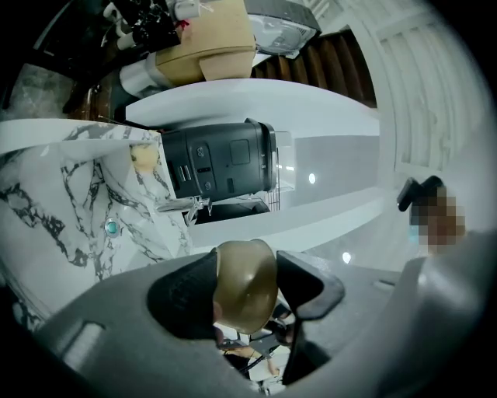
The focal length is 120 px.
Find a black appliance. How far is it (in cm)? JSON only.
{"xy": [218, 162], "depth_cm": 72.2}
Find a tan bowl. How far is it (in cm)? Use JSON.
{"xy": [245, 293], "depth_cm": 9.2}
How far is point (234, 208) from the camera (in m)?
1.161
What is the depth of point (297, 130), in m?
1.933
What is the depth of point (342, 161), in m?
3.140
